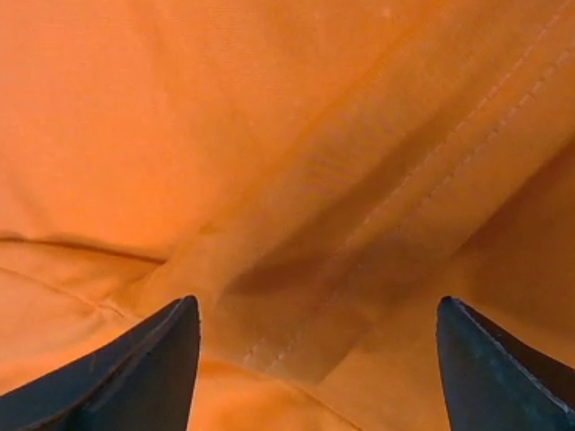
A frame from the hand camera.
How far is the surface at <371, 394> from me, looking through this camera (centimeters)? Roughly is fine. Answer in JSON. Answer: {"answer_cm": 17}
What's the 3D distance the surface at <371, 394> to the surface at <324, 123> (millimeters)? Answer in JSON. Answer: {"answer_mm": 80}
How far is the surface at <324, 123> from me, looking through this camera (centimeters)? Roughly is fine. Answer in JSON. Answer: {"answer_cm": 15}
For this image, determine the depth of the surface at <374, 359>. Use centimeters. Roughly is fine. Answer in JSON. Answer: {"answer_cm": 17}
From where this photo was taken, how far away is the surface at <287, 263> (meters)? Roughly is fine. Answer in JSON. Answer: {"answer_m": 0.16}
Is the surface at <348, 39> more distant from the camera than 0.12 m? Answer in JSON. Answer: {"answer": true}
